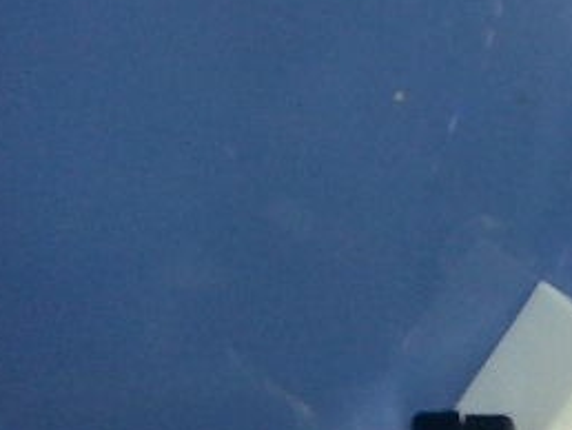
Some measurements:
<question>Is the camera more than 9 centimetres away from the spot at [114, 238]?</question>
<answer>yep</answer>
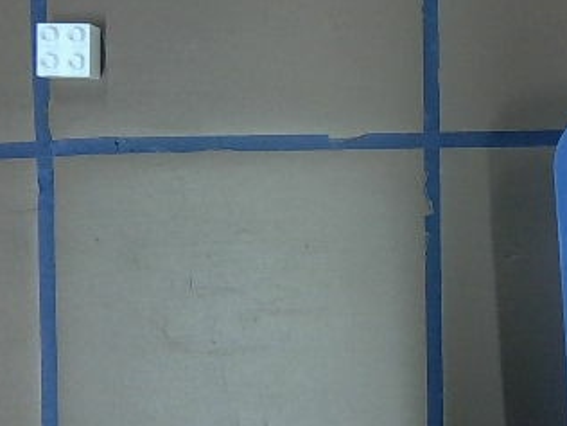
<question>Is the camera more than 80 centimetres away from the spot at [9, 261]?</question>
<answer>nope</answer>
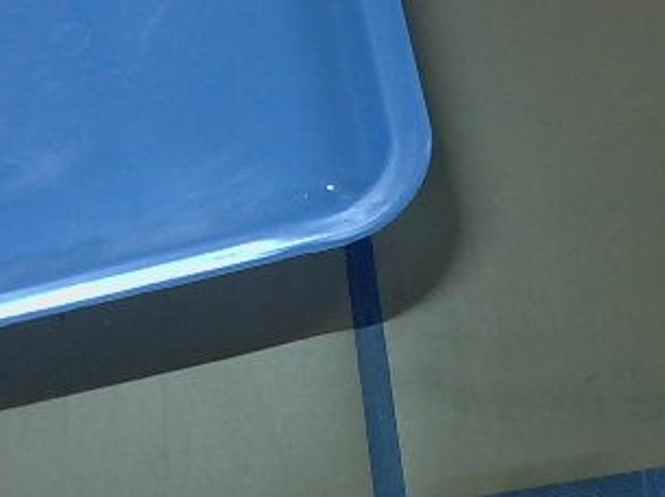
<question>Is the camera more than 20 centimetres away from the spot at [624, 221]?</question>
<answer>yep</answer>
